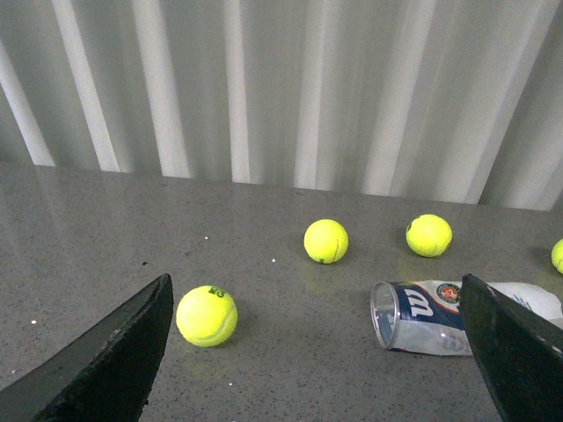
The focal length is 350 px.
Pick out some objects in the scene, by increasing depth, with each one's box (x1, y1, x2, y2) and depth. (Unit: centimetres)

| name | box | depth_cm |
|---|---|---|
| clear plastic tennis ball can | [370, 280, 563, 355] | 37.4 |
| yellow tennis ball | [176, 286, 238, 347] | 37.4 |
| yellow tennis ball | [303, 219, 348, 264] | 51.4 |
| yellow tennis ball | [406, 215, 452, 258] | 54.3 |
| yellow tennis ball | [552, 239, 563, 273] | 54.8 |

